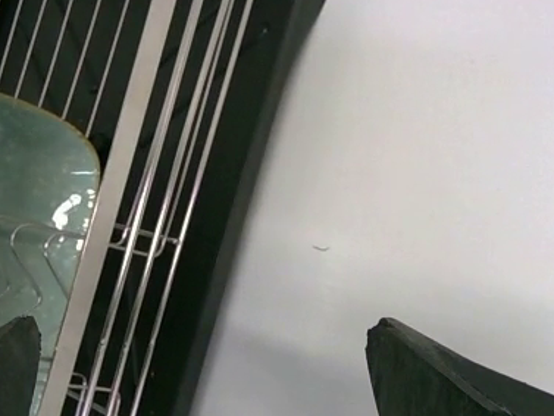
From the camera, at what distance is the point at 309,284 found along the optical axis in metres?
0.345

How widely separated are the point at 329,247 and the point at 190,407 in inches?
5.11

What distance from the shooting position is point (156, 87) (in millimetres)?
370

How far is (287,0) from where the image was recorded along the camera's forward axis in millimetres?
350

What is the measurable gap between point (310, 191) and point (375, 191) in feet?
0.132

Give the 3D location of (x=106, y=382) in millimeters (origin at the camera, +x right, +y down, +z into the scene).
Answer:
(-97, 100, 316)

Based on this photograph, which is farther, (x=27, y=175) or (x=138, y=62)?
(x=27, y=175)

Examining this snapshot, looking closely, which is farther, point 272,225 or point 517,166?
point 272,225

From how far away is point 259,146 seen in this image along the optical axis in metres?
0.349

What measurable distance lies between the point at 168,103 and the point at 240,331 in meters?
0.148

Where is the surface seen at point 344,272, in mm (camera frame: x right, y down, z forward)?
(38, 38, 338)

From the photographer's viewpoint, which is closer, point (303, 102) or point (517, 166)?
point (517, 166)

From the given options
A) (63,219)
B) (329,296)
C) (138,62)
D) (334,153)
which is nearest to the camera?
(138,62)

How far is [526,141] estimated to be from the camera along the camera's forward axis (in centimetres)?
31.4

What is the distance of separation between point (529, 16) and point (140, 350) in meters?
0.279

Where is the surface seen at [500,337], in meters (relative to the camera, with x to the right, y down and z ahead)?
(0.110, 0.064, 0.294)

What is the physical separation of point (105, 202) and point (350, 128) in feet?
0.556

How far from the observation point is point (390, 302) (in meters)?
0.323

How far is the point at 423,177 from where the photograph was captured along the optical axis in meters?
0.333

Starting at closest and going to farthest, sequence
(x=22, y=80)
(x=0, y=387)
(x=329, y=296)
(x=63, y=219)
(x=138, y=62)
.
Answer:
1. (x=0, y=387)
2. (x=138, y=62)
3. (x=63, y=219)
4. (x=329, y=296)
5. (x=22, y=80)

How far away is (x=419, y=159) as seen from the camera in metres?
0.337

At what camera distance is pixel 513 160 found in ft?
1.030

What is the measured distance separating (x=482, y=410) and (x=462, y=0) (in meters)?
0.309
